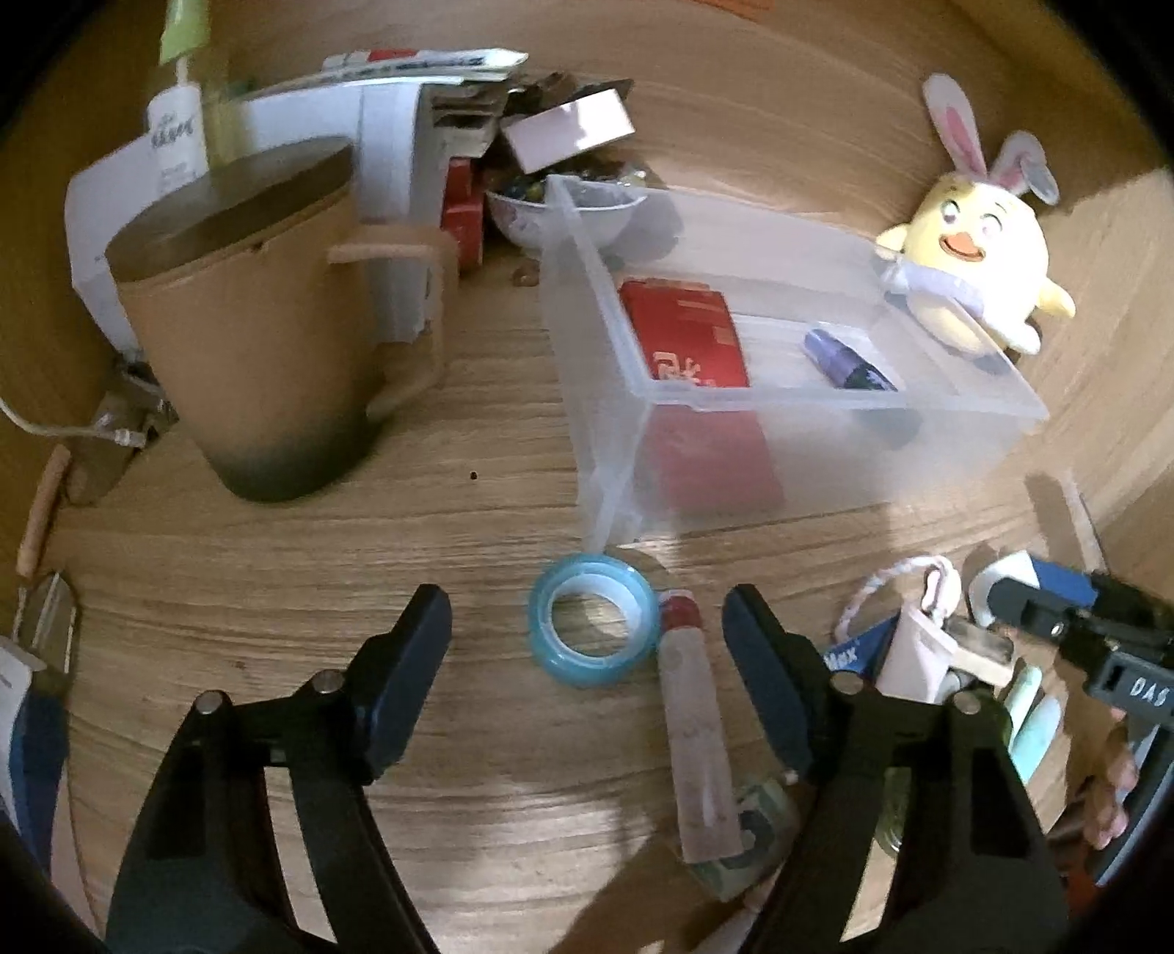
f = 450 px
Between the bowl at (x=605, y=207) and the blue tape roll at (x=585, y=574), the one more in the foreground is the blue tape roll.
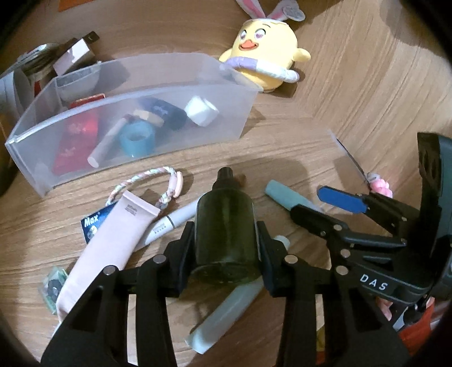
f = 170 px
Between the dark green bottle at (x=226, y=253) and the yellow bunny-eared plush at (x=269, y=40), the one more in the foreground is the dark green bottle.
